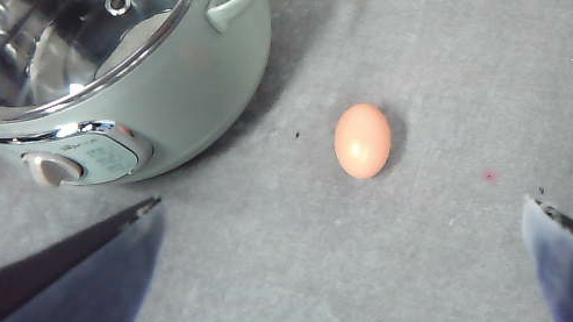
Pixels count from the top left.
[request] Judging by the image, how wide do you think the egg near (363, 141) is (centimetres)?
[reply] My estimate is 4.3 centimetres.
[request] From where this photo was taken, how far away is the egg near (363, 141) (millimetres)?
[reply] I'd estimate 379 millimetres.
